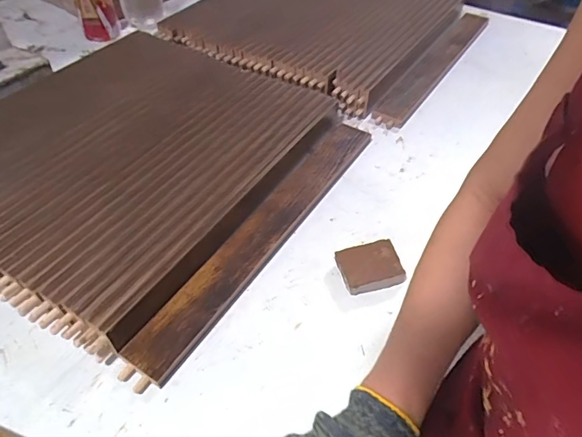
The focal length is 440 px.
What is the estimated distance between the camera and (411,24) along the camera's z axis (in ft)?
2.83

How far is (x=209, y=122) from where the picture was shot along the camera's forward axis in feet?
2.03

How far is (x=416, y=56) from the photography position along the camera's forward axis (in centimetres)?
81.1

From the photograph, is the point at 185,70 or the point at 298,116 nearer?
the point at 298,116

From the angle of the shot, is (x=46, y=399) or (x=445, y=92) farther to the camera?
(x=445, y=92)

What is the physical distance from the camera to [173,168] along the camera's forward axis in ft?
1.81

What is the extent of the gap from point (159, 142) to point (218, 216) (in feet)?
0.52

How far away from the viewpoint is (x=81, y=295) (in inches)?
16.95

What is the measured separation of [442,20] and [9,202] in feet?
2.82

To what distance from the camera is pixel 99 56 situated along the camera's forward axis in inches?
29.32

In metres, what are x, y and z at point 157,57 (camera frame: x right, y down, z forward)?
(-0.230, -0.278, 0.751)

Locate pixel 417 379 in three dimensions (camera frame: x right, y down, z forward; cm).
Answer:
(9.7, 12.3, 33.4)

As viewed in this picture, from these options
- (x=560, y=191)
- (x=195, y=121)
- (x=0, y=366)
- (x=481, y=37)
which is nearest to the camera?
(x=560, y=191)

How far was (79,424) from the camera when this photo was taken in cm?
40.0

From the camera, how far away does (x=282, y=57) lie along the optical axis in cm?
75.4

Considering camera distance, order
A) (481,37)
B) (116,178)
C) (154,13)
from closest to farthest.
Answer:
(116,178) → (481,37) → (154,13)

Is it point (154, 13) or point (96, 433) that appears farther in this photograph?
point (154, 13)

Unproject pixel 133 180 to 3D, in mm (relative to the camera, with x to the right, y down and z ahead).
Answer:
(-194, -46, 534)

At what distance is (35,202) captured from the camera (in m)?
0.51

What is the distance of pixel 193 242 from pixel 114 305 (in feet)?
0.34

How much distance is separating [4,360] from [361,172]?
0.48 meters

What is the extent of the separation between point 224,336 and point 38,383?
0.18m

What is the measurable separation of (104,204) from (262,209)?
0.19 meters
